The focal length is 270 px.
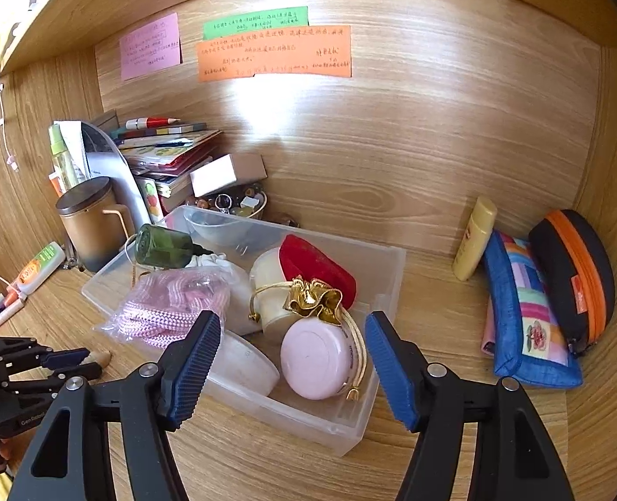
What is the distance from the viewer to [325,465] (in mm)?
154

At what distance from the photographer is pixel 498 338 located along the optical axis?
0.612 feet

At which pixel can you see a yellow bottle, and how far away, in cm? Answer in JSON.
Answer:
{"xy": [474, 239], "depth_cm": 26.6}

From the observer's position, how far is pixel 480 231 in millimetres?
256

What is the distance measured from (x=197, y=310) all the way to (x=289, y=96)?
0.871ft

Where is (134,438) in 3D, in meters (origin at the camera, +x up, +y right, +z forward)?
(-0.045, -0.040, 0.043)

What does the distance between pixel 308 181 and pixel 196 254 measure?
17.2cm

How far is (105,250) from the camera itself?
0.293 meters

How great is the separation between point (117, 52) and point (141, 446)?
54.4 cm

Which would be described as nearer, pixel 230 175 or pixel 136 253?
pixel 136 253

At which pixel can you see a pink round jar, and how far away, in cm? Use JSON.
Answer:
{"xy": [317, 359], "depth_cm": 17.3}

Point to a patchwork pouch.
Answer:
(528,309)

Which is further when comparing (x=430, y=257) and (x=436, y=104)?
(x=430, y=257)

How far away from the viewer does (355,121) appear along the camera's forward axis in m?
0.286

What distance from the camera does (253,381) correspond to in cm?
16.0

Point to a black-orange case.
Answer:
(572, 274)

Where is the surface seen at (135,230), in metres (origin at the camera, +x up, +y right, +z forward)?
(0.027, -0.231, 0.309)

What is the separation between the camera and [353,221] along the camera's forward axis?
362mm

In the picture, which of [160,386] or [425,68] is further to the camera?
[425,68]

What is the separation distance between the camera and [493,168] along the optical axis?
0.255m

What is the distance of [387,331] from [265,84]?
0.314 metres
